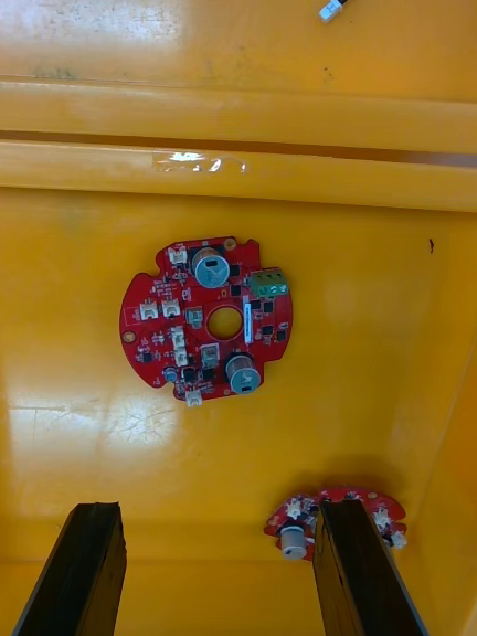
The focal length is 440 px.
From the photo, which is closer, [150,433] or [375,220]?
[375,220]

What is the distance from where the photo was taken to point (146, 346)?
226 mm

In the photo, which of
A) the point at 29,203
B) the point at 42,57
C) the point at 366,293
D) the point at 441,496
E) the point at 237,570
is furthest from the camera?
the point at 237,570

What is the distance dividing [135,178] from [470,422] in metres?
0.23

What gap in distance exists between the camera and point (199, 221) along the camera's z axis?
0.703 feet

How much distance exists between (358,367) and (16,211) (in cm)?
20.2

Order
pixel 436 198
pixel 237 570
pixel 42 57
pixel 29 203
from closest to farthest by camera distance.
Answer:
pixel 436 198 < pixel 42 57 < pixel 29 203 < pixel 237 570

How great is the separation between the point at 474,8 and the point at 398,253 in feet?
0.36

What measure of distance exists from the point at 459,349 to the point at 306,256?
0.361 feet

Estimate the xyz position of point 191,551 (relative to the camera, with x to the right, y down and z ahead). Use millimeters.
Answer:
(-34, 168, 312)

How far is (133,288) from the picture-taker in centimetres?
21.4

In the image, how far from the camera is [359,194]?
0.15 meters

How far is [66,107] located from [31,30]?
7.9cm

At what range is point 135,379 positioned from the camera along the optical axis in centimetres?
24.9

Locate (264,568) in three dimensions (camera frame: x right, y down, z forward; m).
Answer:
(0.019, 0.184, 0.321)

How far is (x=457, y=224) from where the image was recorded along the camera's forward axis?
8.88 inches

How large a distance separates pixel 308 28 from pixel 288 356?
0.16 metres

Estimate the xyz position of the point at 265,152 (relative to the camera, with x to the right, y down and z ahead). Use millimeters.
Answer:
(9, -55, 144)

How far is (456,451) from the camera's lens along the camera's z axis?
271mm

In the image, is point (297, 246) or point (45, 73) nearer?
point (45, 73)

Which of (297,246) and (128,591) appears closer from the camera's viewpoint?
(297,246)

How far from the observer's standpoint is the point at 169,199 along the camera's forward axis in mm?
209

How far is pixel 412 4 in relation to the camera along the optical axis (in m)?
0.18
